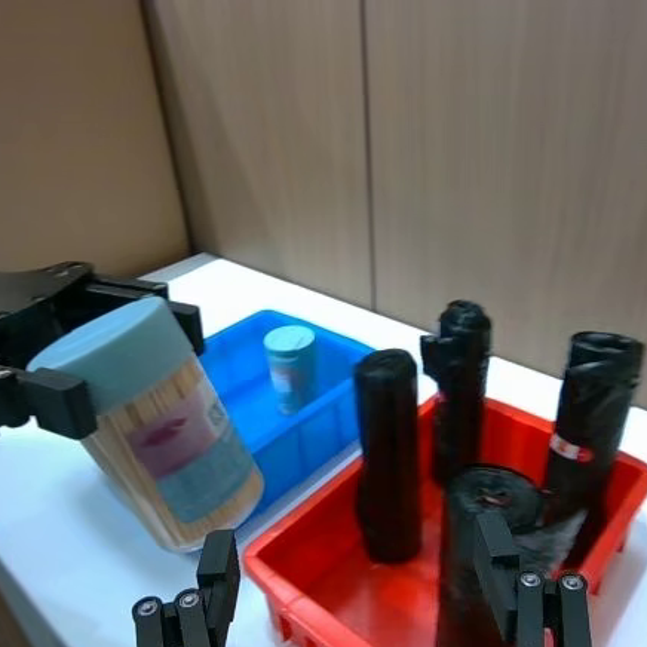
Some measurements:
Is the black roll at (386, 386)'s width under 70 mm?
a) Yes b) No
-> a)
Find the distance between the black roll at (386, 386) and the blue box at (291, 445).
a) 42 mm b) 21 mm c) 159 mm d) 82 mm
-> c)
